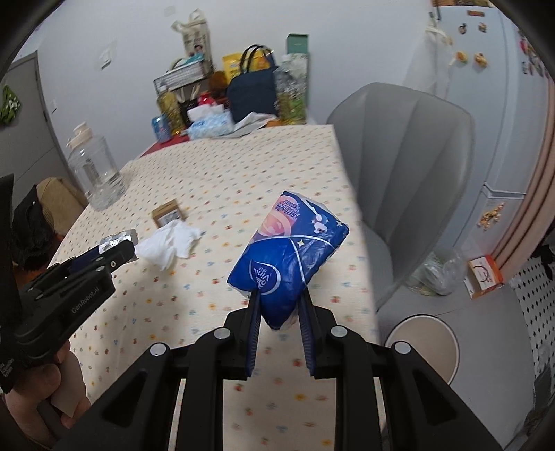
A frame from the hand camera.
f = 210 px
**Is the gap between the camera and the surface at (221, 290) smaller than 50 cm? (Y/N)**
Y.

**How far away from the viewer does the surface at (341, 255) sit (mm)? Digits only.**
237

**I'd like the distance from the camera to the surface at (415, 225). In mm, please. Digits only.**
451

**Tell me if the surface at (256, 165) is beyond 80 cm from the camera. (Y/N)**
N.

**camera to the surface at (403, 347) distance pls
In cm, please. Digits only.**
6.2

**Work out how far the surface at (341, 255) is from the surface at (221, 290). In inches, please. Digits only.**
5.5

